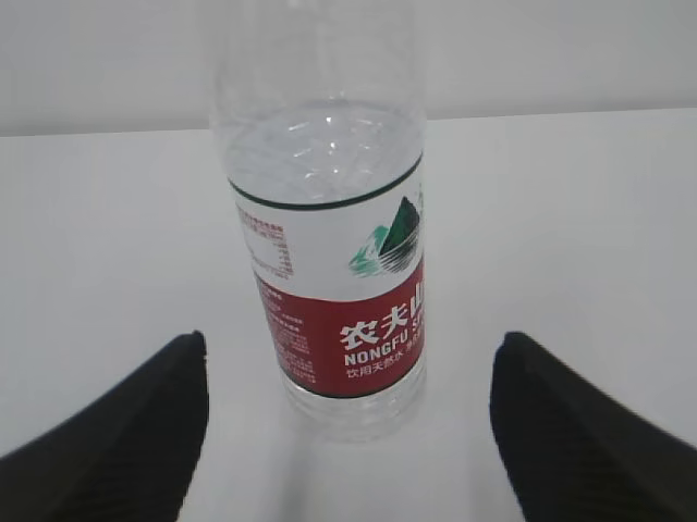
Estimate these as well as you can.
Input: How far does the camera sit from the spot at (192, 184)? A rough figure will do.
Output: approximately 39 centimeters
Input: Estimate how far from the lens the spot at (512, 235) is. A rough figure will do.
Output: approximately 32 centimeters
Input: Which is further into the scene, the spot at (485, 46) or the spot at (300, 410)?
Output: the spot at (485, 46)
